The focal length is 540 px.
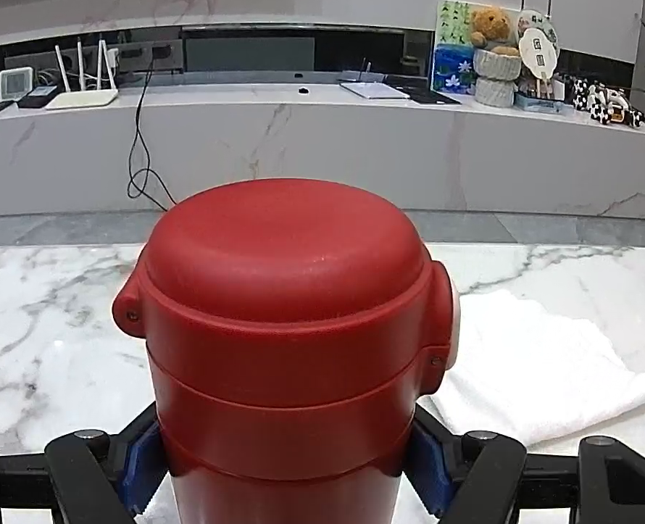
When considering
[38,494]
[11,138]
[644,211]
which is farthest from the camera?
[644,211]

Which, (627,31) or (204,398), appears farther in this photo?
(627,31)

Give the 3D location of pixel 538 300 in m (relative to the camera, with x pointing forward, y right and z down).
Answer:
(0.417, 0.177, 0.030)

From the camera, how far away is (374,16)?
1.507 meters

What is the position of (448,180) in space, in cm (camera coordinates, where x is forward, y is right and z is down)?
(151.2, 36.0, -23.4)

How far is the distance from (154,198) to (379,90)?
70.6 centimetres

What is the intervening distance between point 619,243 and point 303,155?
985mm

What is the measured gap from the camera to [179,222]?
0.096 m

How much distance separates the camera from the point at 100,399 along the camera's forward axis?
29.7 centimetres

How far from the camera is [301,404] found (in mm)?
89

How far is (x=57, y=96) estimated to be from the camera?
55.03 inches

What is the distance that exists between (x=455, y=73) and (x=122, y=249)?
1384mm

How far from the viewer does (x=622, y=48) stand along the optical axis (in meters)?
1.587

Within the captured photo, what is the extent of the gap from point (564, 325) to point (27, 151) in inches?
55.91

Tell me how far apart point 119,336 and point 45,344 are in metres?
0.055

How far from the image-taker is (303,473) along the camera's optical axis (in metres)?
0.097

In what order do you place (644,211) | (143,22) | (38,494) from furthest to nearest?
1. (644,211)
2. (143,22)
3. (38,494)

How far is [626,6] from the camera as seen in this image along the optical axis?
4.966 feet

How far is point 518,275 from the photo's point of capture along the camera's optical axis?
0.451 metres

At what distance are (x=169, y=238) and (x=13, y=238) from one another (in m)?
1.483

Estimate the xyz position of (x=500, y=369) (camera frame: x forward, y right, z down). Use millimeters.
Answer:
(343, 119, 70)

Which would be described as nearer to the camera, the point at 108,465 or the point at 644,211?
the point at 108,465

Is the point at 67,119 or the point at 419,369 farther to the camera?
the point at 67,119
